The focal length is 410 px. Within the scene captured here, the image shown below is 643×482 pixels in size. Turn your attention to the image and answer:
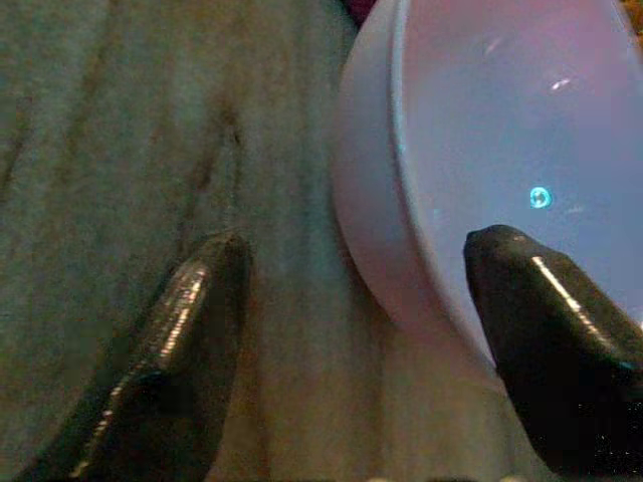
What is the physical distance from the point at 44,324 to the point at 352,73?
0.286 ft

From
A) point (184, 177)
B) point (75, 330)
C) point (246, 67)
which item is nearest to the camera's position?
point (75, 330)

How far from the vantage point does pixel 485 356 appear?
8.7cm

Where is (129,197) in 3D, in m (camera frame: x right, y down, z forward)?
(-0.044, -0.009, 0.095)

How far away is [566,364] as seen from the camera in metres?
0.064

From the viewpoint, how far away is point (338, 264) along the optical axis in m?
0.133

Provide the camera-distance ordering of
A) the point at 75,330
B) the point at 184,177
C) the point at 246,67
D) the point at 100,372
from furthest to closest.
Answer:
the point at 246,67 > the point at 184,177 > the point at 75,330 > the point at 100,372

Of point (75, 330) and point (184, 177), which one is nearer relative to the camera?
point (75, 330)

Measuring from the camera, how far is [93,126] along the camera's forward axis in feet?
0.306

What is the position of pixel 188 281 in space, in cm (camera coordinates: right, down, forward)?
(-2.5, 0.9, 7.7)

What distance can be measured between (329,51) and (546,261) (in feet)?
0.385

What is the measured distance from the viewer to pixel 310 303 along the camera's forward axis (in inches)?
4.83

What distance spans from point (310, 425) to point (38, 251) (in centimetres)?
8.1

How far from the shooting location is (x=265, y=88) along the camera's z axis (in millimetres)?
130

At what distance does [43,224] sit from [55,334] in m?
0.023

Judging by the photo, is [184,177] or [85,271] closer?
[85,271]

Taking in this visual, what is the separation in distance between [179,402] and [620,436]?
0.212ft

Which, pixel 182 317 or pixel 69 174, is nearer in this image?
pixel 182 317

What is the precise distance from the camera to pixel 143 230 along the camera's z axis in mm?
94

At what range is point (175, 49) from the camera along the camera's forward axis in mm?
112

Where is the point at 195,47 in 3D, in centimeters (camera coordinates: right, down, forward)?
(-3.5, -5.4, 11.6)

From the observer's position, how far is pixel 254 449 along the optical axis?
3.95 inches

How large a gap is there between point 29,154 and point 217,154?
4.3 centimetres
